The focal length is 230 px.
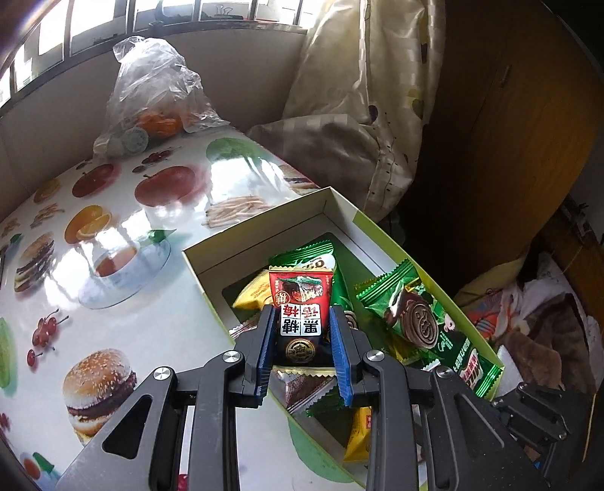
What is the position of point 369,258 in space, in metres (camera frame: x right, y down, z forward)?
(0.065, 0.004, 0.213)

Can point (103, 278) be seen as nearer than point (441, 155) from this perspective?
Yes

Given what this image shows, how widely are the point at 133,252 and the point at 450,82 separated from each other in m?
0.761

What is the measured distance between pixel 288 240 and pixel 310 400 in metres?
0.138

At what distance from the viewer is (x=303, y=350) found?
4.17 inches

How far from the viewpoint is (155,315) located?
151mm

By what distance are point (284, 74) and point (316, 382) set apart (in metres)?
0.646

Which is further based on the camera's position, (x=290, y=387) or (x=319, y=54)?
(x=319, y=54)

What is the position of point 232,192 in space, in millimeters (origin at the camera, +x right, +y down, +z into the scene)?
(-77, -69, 246)

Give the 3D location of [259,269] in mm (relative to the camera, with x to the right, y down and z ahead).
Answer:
(-34, 13, 187)

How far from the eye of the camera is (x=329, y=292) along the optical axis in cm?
12.6

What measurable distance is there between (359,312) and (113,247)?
0.781 ft

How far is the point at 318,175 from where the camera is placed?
51.1 centimetres

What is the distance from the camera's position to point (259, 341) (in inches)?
3.45

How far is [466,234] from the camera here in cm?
68.7

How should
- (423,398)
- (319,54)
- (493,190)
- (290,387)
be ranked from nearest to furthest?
(423,398) < (290,387) < (319,54) < (493,190)

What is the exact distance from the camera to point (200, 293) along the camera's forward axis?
170 mm

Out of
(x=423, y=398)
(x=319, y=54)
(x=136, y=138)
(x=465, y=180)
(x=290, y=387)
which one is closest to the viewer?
(x=423, y=398)

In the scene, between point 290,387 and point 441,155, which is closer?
point 290,387

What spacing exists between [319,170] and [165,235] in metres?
0.394

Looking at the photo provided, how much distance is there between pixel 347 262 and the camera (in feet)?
0.678

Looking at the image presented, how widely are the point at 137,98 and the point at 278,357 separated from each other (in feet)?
1.227

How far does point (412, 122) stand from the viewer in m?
0.434
